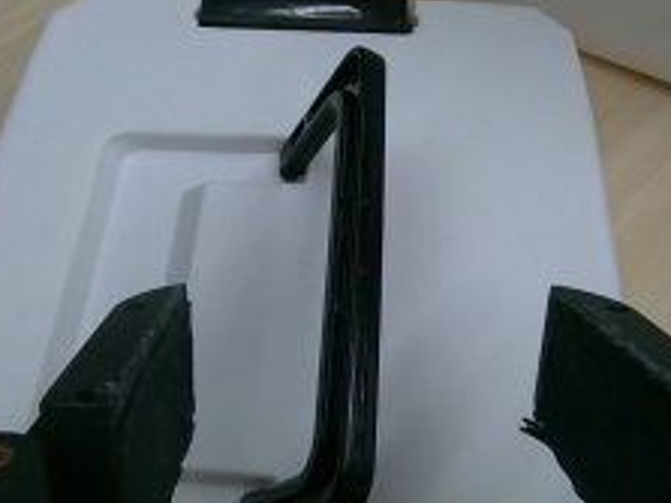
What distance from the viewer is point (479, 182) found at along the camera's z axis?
0.18 m

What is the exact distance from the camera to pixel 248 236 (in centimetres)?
17.6

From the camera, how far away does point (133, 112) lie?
0.644 ft

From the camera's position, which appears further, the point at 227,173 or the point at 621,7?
the point at 621,7

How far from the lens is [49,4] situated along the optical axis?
0.26m

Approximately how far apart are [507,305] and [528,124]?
0.06 metres

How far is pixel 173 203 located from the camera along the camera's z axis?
0.18 m

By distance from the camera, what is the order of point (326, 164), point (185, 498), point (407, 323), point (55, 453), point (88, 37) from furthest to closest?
point (88, 37)
point (326, 164)
point (407, 323)
point (185, 498)
point (55, 453)

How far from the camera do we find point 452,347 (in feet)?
0.53

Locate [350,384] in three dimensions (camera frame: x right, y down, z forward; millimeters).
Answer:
(2, 22, 109)

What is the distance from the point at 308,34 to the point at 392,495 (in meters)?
0.14

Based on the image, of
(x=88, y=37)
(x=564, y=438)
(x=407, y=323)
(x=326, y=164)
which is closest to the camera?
(x=564, y=438)

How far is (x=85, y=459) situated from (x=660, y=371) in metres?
0.07

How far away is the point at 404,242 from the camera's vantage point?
176 millimetres

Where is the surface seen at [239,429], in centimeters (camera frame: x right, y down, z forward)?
(-2.3, 4.2, 15.0)

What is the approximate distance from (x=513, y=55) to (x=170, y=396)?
0.16 metres

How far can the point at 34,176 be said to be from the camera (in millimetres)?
186

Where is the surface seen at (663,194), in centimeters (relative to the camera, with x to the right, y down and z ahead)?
(10.5, -1.8, 21.4)

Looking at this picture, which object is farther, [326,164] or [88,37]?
[88,37]

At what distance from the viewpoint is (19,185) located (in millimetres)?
184

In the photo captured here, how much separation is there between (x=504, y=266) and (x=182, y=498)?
9.9 cm

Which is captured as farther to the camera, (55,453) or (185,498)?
(185,498)

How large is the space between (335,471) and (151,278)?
0.290ft
